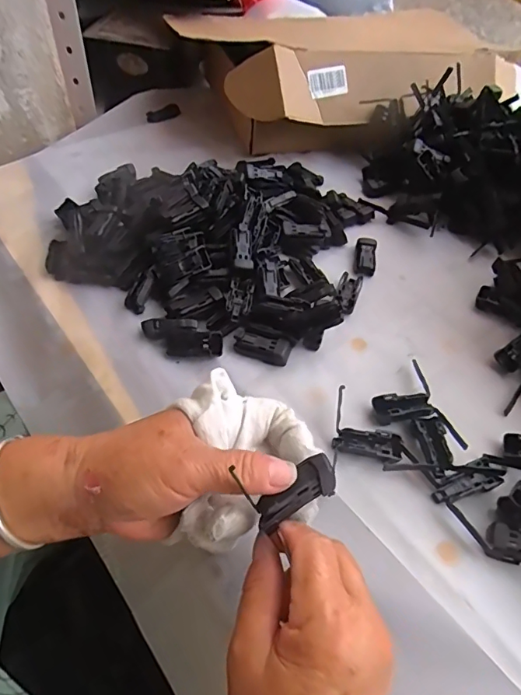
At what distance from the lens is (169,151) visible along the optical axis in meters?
0.586

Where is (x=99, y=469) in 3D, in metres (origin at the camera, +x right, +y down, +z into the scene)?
(-0.081, 0.061, 0.237)

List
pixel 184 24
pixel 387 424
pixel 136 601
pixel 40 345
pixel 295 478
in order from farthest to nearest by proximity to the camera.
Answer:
pixel 184 24 > pixel 40 345 > pixel 387 424 > pixel 136 601 > pixel 295 478

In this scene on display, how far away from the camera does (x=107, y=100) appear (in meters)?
0.683

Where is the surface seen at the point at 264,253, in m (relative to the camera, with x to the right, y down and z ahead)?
(0.004, -0.088, 0.444)

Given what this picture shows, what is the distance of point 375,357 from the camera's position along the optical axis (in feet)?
1.332

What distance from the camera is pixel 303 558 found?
0.221 metres

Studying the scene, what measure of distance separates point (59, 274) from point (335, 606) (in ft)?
1.220

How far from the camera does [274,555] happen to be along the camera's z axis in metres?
0.244

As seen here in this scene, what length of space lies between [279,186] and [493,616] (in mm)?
451

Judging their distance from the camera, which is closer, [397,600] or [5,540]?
[5,540]

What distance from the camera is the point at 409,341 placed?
1.376ft

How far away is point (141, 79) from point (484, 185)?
502 mm

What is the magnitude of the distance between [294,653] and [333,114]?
0.559 metres

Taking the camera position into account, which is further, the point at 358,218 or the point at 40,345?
the point at 358,218

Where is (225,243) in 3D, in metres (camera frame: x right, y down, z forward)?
(-0.034, -0.101, 0.460)

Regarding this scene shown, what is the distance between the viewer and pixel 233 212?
475mm

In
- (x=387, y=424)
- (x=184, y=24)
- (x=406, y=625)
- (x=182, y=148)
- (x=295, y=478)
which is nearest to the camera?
(x=295, y=478)

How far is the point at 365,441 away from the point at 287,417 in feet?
0.312

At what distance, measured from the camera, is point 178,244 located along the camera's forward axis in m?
0.434

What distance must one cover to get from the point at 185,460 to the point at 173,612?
0.133m

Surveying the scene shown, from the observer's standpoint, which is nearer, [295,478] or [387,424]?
[295,478]

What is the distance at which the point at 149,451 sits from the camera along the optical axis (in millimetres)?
236
